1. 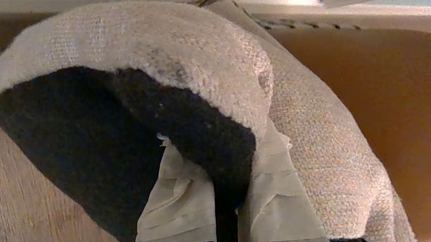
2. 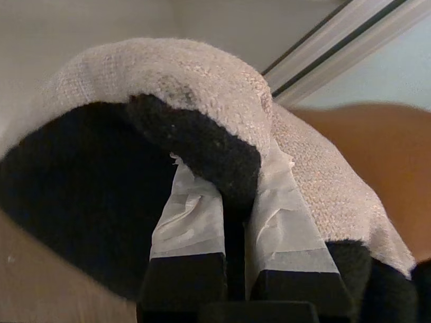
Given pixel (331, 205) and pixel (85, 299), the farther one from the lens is pixel (85, 299).
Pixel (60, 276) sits 27.6 inches from the camera.
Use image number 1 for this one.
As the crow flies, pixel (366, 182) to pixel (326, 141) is 0.8 inches.
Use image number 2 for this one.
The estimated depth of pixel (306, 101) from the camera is 25.2 inches.
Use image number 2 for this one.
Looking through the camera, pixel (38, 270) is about 26.9 inches away.
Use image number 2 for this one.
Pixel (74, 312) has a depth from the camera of 27.2 inches.
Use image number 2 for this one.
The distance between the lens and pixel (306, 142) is 5.7 inches.
